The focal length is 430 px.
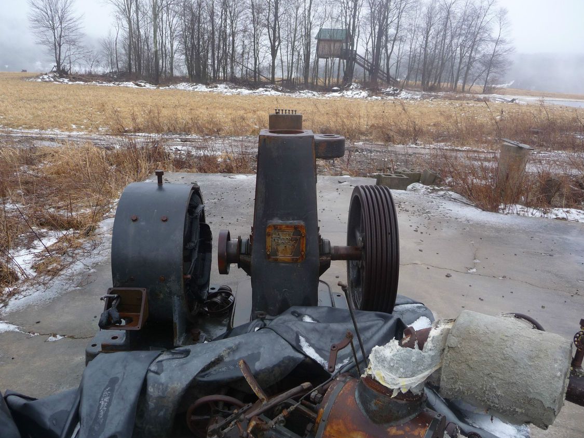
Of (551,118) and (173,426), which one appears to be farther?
(551,118)

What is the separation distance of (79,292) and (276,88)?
3786 cm

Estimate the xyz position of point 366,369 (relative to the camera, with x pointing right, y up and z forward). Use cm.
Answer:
(23, -47, 137)

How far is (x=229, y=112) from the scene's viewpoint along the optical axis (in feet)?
62.5

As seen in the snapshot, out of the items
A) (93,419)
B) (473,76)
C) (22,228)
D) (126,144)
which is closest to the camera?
(93,419)

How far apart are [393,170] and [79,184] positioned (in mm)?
5490

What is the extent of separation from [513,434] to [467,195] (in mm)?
5062

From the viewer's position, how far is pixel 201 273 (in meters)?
2.86

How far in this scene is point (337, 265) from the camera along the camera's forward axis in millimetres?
4112

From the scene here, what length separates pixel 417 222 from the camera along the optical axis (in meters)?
5.34

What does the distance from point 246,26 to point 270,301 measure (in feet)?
156

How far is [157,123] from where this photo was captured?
551 inches

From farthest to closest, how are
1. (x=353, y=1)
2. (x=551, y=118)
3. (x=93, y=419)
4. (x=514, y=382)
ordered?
(x=353, y=1), (x=551, y=118), (x=93, y=419), (x=514, y=382)

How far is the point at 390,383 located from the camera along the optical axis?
1.28 m

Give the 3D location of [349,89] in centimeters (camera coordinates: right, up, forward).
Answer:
(524, 1194, 4006)

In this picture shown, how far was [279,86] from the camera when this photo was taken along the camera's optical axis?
40829mm

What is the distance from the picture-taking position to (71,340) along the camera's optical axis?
2.79 metres

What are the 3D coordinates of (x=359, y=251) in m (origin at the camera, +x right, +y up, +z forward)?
(0.41, -0.20, 2.65)

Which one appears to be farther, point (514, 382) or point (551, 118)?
point (551, 118)

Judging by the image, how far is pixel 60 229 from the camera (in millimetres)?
4768

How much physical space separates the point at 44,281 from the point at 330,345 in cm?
268

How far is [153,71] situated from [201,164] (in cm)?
4228

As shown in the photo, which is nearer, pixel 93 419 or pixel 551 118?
pixel 93 419
